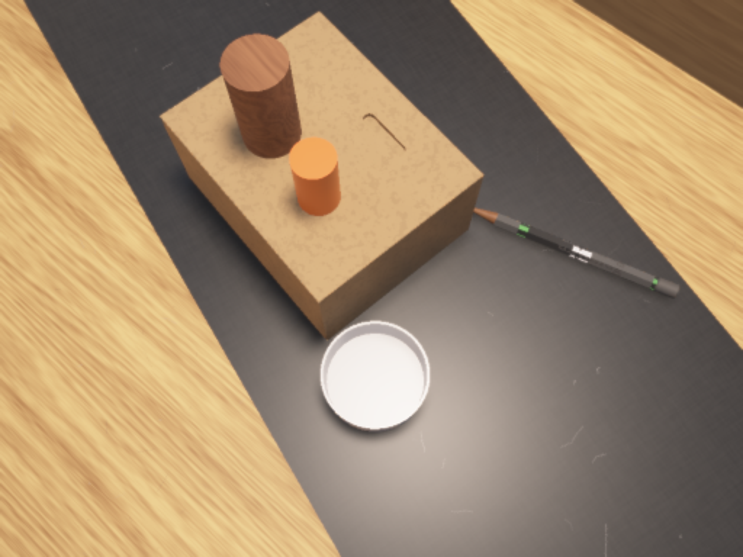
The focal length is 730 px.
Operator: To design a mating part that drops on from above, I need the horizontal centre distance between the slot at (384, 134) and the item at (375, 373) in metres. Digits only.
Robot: 0.130
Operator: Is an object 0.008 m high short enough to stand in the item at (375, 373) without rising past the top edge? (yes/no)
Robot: yes
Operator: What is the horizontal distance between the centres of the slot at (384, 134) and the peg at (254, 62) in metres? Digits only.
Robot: 0.066
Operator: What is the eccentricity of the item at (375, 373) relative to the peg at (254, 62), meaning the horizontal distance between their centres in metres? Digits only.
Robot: 0.144
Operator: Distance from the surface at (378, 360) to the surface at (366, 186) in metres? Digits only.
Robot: 0.110
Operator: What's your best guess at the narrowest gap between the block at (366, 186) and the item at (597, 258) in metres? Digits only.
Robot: 0.008
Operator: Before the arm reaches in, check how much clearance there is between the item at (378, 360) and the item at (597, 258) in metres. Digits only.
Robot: 0.099
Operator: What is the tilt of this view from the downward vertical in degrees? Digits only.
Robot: 21
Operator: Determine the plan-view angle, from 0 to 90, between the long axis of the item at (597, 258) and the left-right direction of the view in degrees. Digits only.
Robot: 25
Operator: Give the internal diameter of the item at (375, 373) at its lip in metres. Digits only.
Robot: 0.062
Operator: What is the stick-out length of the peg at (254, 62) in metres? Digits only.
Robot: 0.065
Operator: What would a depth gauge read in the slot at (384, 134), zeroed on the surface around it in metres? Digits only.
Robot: 0.003
